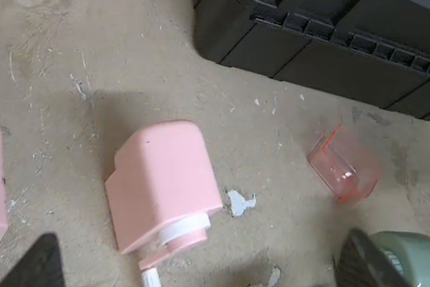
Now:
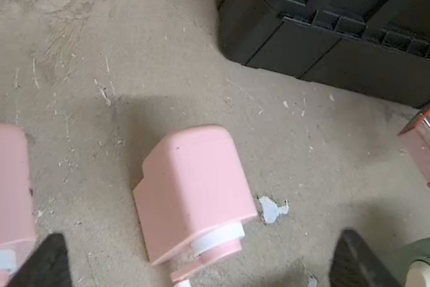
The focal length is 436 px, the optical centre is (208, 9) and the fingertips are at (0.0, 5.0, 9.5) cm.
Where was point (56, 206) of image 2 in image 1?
[28, 196]
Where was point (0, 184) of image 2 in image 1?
out of view
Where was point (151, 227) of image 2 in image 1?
[121, 217]
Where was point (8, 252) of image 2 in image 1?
out of view
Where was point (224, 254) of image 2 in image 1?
[190, 243]
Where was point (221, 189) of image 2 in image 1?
[189, 182]
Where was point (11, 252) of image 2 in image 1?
out of view
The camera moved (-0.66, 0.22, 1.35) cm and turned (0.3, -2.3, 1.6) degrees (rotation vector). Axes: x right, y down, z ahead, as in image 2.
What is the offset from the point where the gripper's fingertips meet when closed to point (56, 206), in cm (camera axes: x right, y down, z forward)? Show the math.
Match in image 1: (28, 196)
Lens distortion: small
Without the rotation = (28, 196) rotated by (-0.3, 2.3, -1.6) degrees = (53, 200)
Shift in y = 200 - 206 = -6 px, too small to triangulate
Depth: about 30.3 cm
Right of the camera: about -10.6 cm
Down from the camera: about 12.8 cm
From the fingertips = (right, down, depth) - fingertips = (-10.6, 12.8, 30.3) - (0.0, 5.0, 9.5) = (-10.6, 7.8, 20.8) cm
Between the fingers? no
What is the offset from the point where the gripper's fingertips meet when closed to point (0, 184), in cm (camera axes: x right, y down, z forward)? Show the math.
Match in image 1: out of view, so can't triangulate
Depth: about 22.4 cm
Right of the camera: about -10.7 cm
Down from the camera: about 8.4 cm
From the fingertips = (right, down, depth) - fingertips = (-10.7, 8.4, 22.4) - (0.0, 5.0, 9.5) = (-10.7, 3.4, 12.9) cm
Between the fingers? no
